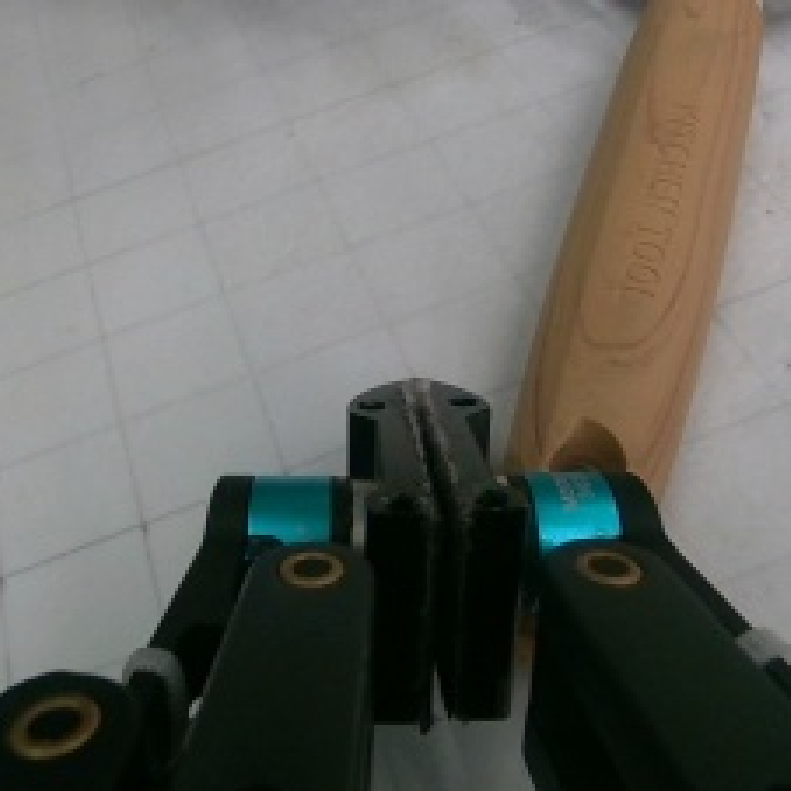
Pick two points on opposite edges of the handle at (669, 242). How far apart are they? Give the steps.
True size ≈ 2.2 cm
Endpoints: (573, 217), (722, 256)
Size in pixels = √((722 - 573)² + (256 - 217)²) = 154 px
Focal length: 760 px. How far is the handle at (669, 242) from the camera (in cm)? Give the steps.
Distance from the camera = focal length · true size / size in pixels = 760 · 2.2 / 154 = 10.9 cm
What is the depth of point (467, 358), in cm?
12.4
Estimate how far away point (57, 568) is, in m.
0.117
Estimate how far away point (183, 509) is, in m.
0.118
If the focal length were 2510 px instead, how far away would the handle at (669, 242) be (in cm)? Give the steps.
Distance from the camera = focal length · true size / size in pixels = 2510 · 2.2 / 154 = 35.9 cm
